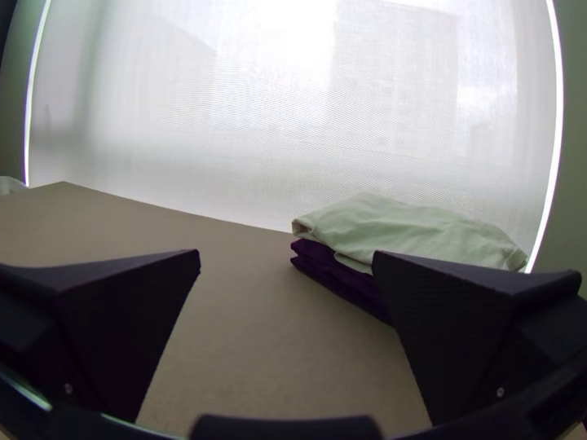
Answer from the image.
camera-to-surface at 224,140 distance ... 62.7cm
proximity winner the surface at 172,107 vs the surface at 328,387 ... the surface at 328,387
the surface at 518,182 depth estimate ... 52.9cm
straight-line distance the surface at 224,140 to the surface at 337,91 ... 28.3cm
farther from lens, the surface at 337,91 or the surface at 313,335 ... the surface at 337,91
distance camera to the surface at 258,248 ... 49.3cm
